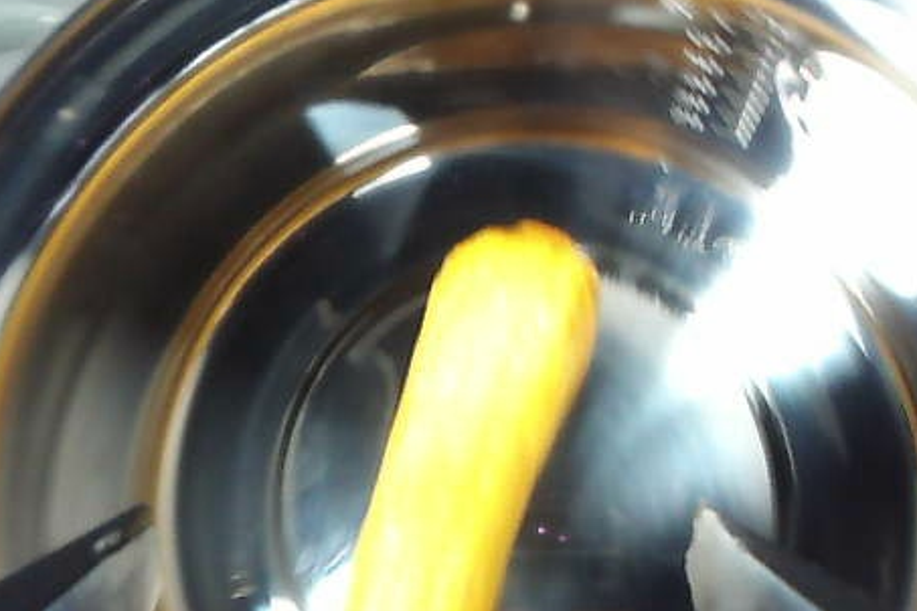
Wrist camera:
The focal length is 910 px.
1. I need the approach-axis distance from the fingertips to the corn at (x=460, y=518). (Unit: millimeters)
~50 millimeters
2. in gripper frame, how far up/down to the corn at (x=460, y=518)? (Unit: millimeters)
down 29 millimeters
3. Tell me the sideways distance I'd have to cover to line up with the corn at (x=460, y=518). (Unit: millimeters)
right 8 millimeters
